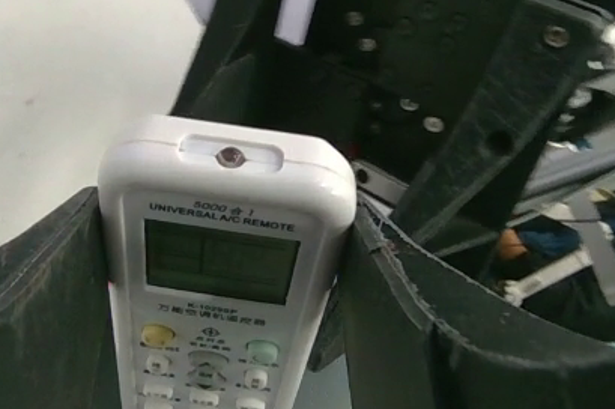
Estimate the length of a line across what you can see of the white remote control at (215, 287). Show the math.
Real size ~ 4.5 cm
Endpoints: (110, 272), (323, 303)
Size in pixels = sqrt((323 - 110)**2 + (303 - 272)**2) = 215 px
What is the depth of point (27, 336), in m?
0.09
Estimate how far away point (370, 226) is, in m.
0.12
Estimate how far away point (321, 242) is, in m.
0.12
